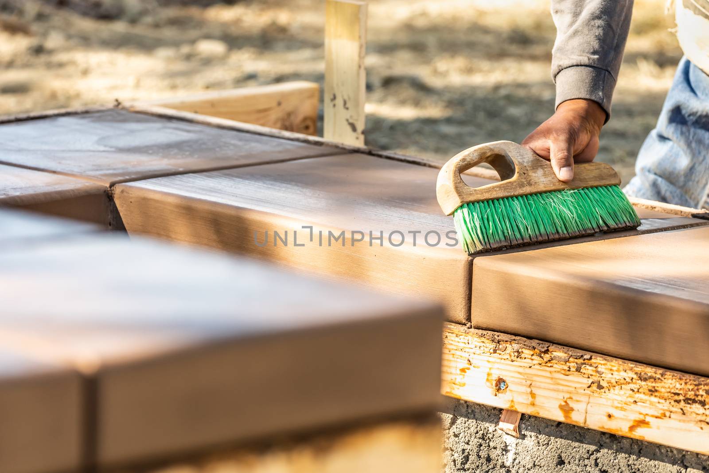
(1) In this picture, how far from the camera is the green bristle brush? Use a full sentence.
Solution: The green bristle brush has a depth from the camera of 2.12 m.
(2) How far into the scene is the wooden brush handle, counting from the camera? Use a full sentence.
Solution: Relative to the camera, the wooden brush handle sits at a depth of 2.15 m.
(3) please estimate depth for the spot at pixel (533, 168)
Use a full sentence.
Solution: Judging by eye, the spot at pixel (533, 168) is 2.14 m from the camera.
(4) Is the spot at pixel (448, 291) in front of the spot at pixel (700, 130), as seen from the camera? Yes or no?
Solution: yes
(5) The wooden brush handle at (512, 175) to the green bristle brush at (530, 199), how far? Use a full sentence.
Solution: The direct distance between the wooden brush handle at (512, 175) and the green bristle brush at (530, 199) works out to 0.05 m.
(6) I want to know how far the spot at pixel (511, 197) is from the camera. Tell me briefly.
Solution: The spot at pixel (511, 197) sits 2.11 m from the camera.
